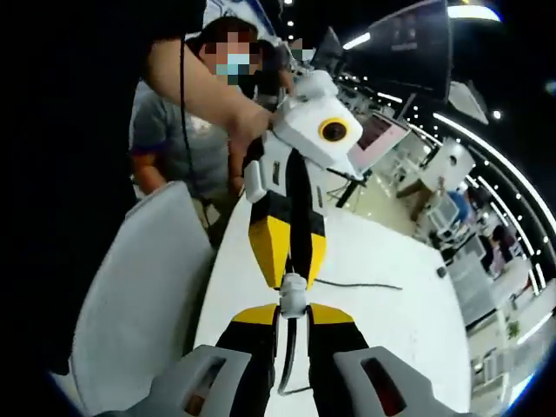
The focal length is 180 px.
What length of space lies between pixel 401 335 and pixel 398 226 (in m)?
2.663

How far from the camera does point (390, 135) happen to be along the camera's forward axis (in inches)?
19.87

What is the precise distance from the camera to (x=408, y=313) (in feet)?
1.452

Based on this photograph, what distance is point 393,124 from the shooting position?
20.00 inches

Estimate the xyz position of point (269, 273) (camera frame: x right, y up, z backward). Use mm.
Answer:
(-11, -38, -119)

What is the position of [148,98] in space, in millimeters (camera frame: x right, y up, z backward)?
(-405, 346, -342)

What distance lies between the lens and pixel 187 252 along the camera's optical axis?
293 millimetres

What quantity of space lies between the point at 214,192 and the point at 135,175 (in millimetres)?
360

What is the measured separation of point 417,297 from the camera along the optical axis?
0.509 meters

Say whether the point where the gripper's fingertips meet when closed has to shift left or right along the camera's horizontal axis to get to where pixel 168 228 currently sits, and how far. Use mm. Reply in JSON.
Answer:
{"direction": "left", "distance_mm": 186}

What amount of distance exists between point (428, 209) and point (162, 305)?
3695 millimetres

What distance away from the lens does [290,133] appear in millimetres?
149

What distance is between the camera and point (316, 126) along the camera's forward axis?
0.464 ft

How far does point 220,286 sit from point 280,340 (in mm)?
154

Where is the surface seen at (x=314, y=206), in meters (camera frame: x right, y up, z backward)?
(0.026, 0.008, -0.162)

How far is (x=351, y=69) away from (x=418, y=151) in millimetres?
3113

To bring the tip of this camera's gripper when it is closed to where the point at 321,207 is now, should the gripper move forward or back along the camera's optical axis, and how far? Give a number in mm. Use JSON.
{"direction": "forward", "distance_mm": 43}

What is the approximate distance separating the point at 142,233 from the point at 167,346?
198 millimetres

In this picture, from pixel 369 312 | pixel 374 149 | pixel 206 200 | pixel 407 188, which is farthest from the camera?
pixel 407 188

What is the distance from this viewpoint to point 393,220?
2.656m

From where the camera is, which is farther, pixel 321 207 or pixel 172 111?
pixel 172 111

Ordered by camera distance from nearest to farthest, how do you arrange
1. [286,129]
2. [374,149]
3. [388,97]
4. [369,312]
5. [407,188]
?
[286,129] → [369,312] → [374,149] → [407,188] → [388,97]

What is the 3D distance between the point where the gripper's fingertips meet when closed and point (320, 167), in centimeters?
13.5

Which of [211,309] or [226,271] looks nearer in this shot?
[211,309]

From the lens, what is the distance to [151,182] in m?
0.504

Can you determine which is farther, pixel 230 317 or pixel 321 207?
pixel 230 317

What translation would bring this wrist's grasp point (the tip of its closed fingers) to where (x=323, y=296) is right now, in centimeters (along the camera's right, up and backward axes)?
(8.3, -12.6, -26.7)
